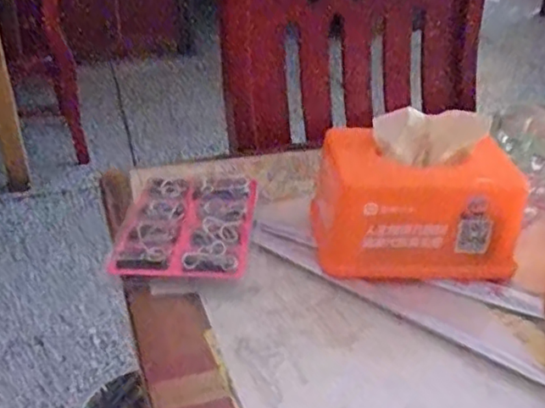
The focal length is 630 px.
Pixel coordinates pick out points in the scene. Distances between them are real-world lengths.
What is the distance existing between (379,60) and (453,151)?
13.01 inches

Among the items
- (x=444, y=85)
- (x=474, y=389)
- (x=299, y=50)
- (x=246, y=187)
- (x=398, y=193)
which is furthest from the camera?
(x=444, y=85)

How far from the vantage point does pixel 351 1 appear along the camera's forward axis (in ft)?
2.550

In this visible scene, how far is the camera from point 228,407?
41.4 centimetres

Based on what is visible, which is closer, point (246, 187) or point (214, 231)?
point (214, 231)

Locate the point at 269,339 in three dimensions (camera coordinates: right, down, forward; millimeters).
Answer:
(-2, 100, 464)

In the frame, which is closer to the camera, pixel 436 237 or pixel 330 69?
pixel 436 237

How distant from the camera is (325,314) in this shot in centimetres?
49.0

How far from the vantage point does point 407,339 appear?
1.542ft

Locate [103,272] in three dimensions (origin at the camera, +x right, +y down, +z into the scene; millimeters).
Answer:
(-134, 54, 496)

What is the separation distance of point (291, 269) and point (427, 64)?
43.8 centimetres

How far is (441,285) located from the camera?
0.522 meters

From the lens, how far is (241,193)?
1.948 ft

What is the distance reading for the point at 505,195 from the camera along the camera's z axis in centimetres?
50.3

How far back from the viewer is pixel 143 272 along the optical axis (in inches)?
19.89

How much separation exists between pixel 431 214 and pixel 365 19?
0.382 metres

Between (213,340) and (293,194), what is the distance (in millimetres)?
213

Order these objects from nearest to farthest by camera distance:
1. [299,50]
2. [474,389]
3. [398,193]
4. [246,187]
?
[474,389] < [398,193] < [246,187] < [299,50]

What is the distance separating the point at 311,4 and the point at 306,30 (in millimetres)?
30

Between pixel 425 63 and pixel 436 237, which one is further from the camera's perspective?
pixel 425 63

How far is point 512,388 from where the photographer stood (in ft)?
1.413

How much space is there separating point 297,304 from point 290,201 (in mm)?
150

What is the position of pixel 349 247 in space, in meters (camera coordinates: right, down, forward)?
(0.061, 0.035, 0.504)
